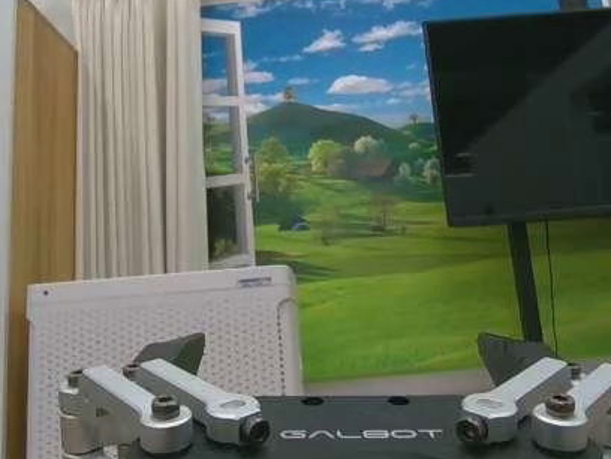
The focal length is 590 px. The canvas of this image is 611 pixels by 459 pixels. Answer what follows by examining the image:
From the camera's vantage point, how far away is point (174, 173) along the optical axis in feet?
5.42

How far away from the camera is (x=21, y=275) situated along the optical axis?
133.6cm

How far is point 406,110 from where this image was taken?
1.78m

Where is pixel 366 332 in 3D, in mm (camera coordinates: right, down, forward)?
(172, 292, 1692)

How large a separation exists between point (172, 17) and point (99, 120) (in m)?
0.39

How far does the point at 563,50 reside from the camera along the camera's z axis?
1517 millimetres

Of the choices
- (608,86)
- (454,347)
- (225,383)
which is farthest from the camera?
(454,347)

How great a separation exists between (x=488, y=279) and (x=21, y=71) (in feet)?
4.41

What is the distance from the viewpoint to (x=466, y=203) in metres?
1.47

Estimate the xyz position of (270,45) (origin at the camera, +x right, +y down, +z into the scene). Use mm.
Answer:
(-112, -580, 1848)

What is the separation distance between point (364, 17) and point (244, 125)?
1.684 ft

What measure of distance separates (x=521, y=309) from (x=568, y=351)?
0.23 meters

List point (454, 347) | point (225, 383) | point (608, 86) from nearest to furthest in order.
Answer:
point (225, 383), point (608, 86), point (454, 347)

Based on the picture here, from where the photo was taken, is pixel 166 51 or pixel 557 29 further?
pixel 166 51

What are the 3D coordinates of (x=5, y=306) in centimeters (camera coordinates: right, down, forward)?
(-64.1, 16.4, 126.7)

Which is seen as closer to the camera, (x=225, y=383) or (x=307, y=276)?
(x=225, y=383)

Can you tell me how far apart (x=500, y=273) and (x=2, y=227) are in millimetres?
1294

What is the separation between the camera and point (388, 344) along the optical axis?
5.522 ft

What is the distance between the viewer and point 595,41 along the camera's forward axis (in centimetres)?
151.8

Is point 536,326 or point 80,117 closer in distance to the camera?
point 536,326

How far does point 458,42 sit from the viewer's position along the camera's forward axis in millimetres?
1525

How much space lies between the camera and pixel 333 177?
5.799 feet

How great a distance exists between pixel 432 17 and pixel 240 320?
116.6 cm
